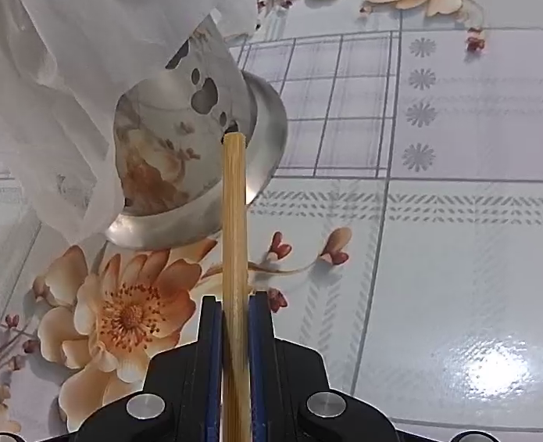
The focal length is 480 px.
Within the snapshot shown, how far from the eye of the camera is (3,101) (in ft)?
0.443

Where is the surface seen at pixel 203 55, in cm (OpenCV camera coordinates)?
(-2.7, -6.6, 18.1)

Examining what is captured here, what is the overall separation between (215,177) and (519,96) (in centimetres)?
15.0

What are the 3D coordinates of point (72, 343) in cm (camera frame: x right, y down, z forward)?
(-9.5, 6.0, 21.3)

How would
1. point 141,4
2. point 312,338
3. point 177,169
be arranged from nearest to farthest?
point 141,4 < point 312,338 < point 177,169

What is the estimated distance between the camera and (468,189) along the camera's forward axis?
0.189 meters

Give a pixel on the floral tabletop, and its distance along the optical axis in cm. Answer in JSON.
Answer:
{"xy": [504, 229], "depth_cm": 17.5}

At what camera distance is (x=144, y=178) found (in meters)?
0.203

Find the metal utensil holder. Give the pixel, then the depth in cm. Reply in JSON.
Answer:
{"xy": [195, 143], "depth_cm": 19.7}

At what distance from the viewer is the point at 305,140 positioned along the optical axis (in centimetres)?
23.1

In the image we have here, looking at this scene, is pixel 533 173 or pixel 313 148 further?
pixel 313 148

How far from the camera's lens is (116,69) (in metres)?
0.134

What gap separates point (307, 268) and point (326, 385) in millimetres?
107

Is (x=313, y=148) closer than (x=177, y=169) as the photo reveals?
No

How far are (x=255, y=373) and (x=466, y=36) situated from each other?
8.64 inches

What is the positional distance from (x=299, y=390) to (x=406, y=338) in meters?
0.092

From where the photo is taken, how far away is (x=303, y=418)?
0.254ft

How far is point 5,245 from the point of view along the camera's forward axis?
0.268 meters

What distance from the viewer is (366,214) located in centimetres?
20.0
